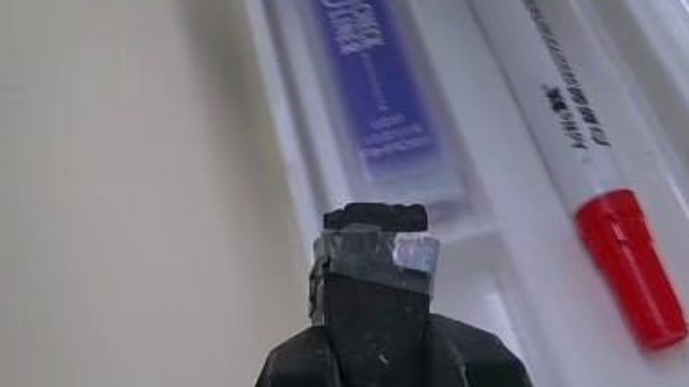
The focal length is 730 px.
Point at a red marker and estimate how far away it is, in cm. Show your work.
Location: (572, 140)
Opposite edges: (535, 138), (593, 111)
Span in pixels = √((593 − 535)² + (138 − 111)²) = 64 px
Physical span ≈ 1.4 cm
Distance from the camera = focal length × physical span / span in pixels = 730 × 1.4 / 64 = 16.0 cm
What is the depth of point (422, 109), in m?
0.170
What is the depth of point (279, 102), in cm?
18.6
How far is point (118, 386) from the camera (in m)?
0.163
